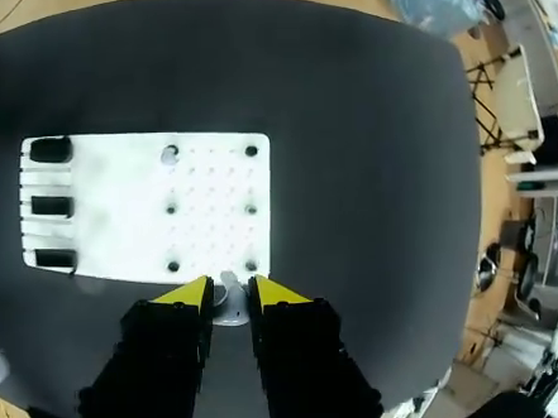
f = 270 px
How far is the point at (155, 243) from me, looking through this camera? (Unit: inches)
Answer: 9.9 inches
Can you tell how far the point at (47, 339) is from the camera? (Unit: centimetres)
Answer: 22.5 centimetres
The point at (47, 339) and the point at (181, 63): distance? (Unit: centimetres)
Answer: 40.1 centimetres
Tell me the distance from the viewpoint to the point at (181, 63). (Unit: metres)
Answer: 0.248 metres
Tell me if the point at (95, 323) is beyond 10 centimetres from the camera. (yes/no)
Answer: yes
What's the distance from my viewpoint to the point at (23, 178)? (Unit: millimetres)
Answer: 203 millimetres
